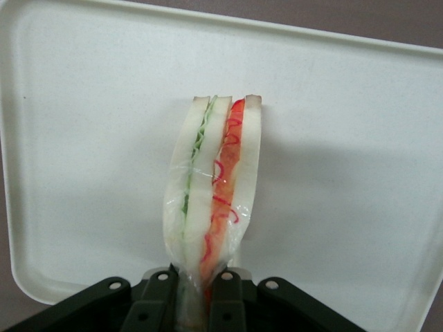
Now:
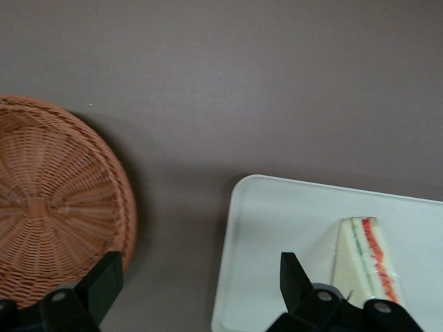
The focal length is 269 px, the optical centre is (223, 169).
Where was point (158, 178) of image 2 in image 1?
out of view
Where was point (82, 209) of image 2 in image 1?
out of view
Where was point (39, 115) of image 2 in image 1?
out of view
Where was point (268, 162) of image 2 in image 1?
out of view
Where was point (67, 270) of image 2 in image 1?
out of view
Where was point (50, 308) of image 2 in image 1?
on the gripper
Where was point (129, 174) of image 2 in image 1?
out of view
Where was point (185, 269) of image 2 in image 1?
out of view
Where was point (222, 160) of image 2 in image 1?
out of view
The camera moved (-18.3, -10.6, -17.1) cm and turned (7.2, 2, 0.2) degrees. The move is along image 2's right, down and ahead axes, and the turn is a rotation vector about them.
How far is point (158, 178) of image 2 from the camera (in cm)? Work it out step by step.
Match in image 1: out of view, so can't triangulate
Depth by eye ≈ 37.6 cm
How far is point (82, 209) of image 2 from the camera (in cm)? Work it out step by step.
Match in image 1: out of view, so can't triangulate
Depth by eye ≈ 37.1 cm
